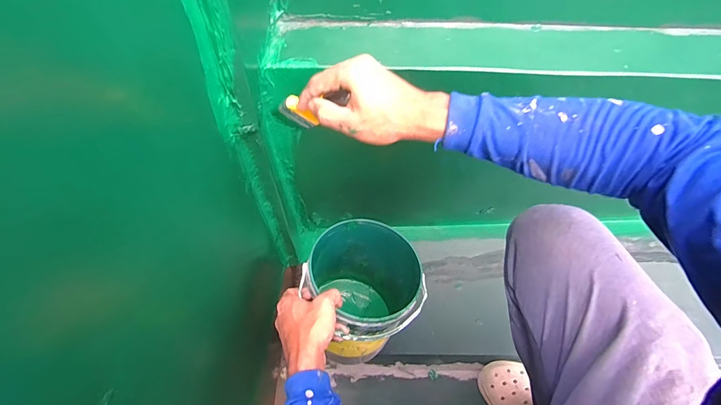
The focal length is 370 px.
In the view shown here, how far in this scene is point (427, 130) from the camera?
380mm

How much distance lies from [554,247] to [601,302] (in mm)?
81

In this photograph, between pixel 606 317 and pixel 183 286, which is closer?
pixel 606 317

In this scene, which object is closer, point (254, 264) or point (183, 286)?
point (183, 286)

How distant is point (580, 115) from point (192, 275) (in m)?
0.712

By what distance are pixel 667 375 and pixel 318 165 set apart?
80.2 centimetres

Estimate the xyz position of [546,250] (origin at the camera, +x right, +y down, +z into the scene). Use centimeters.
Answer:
(24.3, 6.2, 49.6)

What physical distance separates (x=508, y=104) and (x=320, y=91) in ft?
0.636

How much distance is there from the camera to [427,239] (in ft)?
3.234

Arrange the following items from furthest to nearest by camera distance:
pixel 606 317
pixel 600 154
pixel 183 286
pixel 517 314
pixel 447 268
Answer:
pixel 447 268 → pixel 183 286 → pixel 517 314 → pixel 606 317 → pixel 600 154

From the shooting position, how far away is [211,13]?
0.423m

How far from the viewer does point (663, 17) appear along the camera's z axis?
1.368 meters

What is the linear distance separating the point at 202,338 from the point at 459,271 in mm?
593

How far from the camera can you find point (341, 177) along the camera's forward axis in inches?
40.42

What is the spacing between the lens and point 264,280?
2.838 feet

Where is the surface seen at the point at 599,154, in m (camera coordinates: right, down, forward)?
(0.223, -0.045, 0.354)

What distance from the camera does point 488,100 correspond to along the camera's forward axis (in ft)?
1.237

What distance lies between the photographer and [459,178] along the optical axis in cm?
98.2

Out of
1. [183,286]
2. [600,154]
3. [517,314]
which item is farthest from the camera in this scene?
[183,286]

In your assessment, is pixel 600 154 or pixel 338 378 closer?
pixel 600 154

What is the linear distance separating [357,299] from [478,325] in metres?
0.298

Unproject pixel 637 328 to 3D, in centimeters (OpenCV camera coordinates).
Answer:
(32.4, 14.8, 44.5)

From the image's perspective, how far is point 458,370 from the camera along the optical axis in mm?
813
